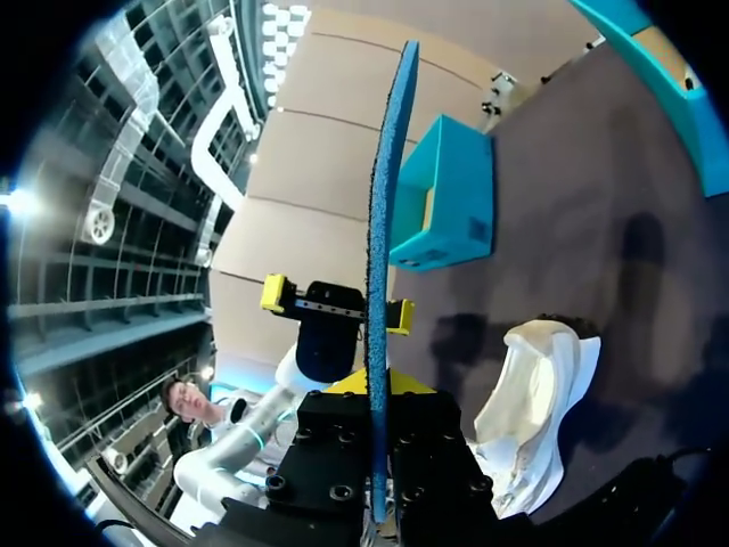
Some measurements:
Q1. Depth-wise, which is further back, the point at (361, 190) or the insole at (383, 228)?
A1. the point at (361, 190)

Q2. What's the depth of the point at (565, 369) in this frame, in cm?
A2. 16.5 cm

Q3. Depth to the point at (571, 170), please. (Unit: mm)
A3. 248 mm

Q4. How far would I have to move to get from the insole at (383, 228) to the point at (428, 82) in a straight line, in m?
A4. 2.256 m

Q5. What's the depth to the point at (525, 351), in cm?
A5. 22.6 cm

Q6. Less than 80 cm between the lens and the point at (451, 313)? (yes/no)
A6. yes

